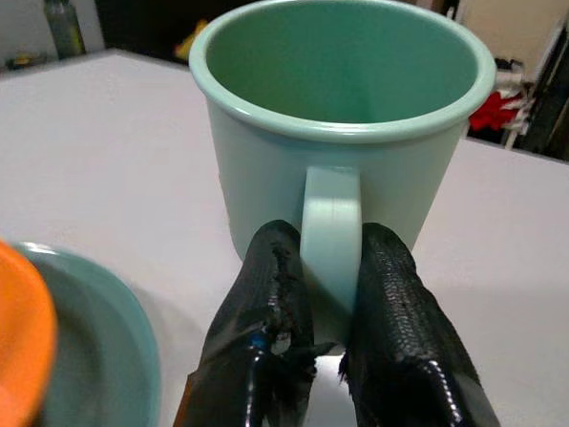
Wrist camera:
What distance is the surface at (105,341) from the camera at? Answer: 20.1cm
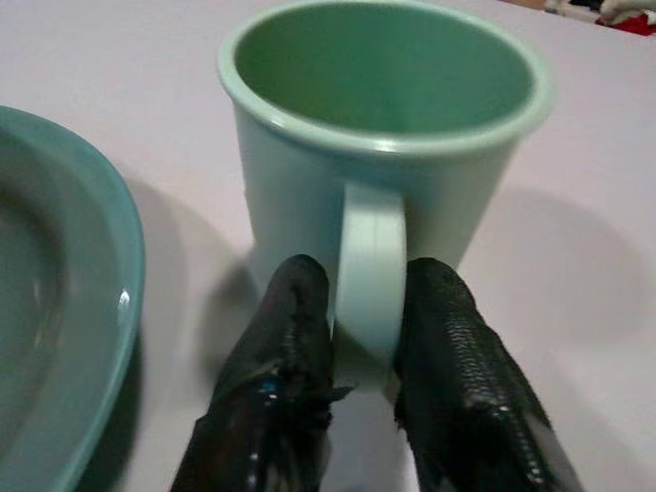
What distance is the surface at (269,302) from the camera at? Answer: 7.3cm
